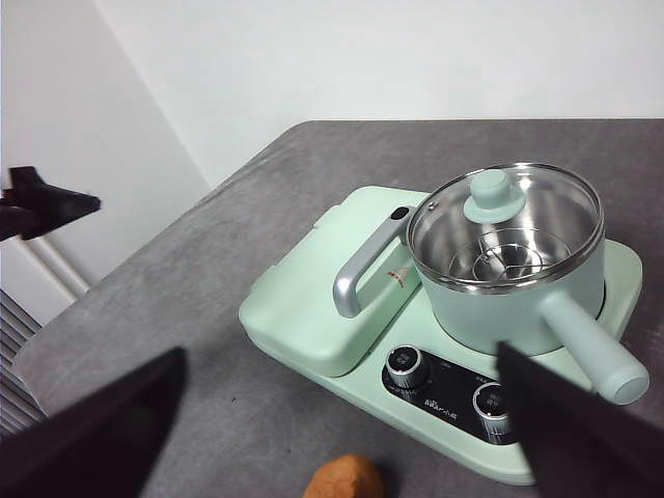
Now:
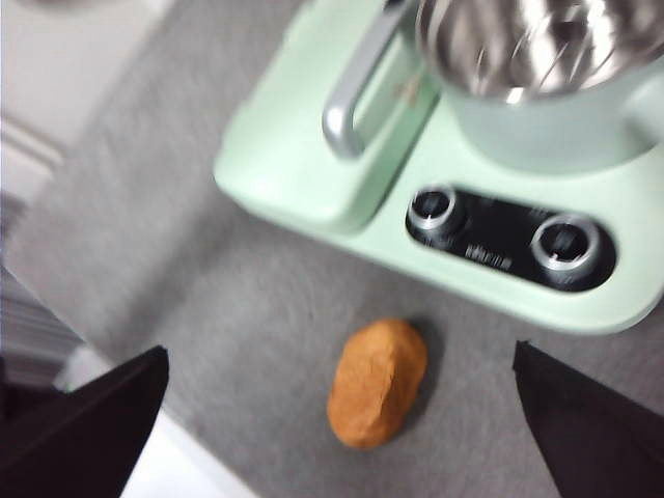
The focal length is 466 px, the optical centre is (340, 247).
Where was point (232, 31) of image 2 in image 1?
[272, 212]
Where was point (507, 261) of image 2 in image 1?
[456, 414]
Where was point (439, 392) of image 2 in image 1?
out of view
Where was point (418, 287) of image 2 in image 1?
[386, 436]
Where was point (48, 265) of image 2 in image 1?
[57, 372]
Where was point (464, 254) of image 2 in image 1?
[422, 405]
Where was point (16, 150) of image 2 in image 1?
[47, 272]
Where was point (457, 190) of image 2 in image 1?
[423, 351]
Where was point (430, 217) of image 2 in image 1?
[400, 370]
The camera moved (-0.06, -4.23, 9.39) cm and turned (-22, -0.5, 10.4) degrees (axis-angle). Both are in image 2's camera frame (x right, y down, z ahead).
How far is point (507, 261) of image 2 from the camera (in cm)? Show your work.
In image 1: (456, 414)
Lens distortion: small
Without the rotation = (456, 414) rotated by (22, 0.5, -10.4) degrees = (465, 207)
Disparity in y = 207 − 261 = -54 px
Pixels from centre = 207 − 247 = -40 px
Depth = (focal length × move down − pixels from centre × move ahead) ÷ disparity = (466 × (-4.23) − (-40) × 9.39) ÷ (-54) = (-1971.18 − (-375.6)) ÷ (-54) = -1595.58 ÷ (-54) = 29.5 cm
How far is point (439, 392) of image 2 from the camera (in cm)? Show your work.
In image 1: out of view, so can't triangulate
Depth by eye ≈ 33.4 cm
